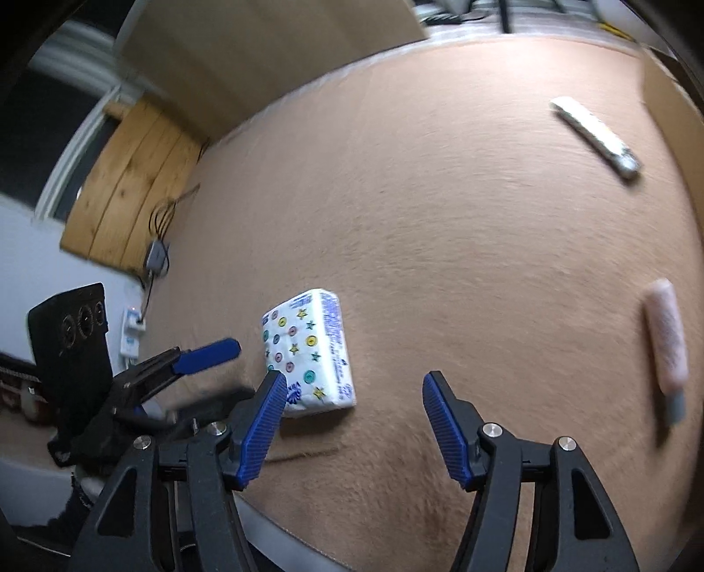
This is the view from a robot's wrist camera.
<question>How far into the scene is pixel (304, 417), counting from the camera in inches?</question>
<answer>7.3 in</answer>
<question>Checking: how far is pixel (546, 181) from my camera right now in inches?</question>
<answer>5.1 in</answer>
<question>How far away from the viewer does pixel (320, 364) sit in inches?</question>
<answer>6.0 in</answer>
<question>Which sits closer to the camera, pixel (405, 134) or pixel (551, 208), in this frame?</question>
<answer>Pixel (551, 208)</answer>
